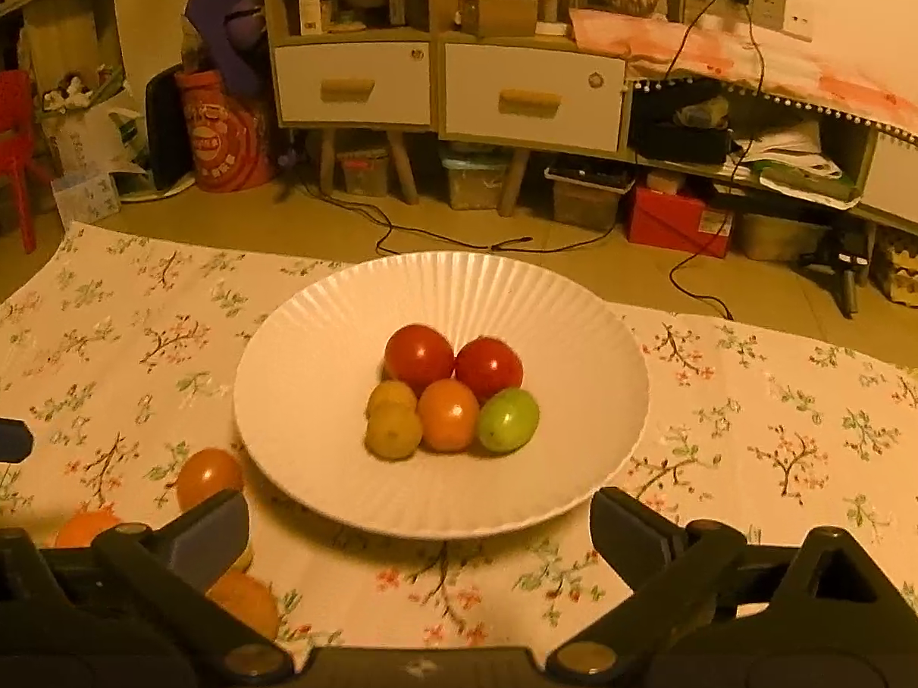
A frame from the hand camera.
Input: how wide the orange tomato located at [446, 408] is? Use a full sentence.
Output: For the orange tomato located at [446, 408], the width is 28 mm.
Input: I'd like to know the width of the green oval fruit located at [509, 418]. Use a full sentence.
Output: The green oval fruit located at [509, 418] is roughly 32 mm across.
Input: What is the direct line distance between the floral cloth located at [779, 436] and the plate located at [311, 364]? Use a full sentence.
Output: Going straight from the floral cloth located at [779, 436] to the plate located at [311, 364] covers 271 mm.
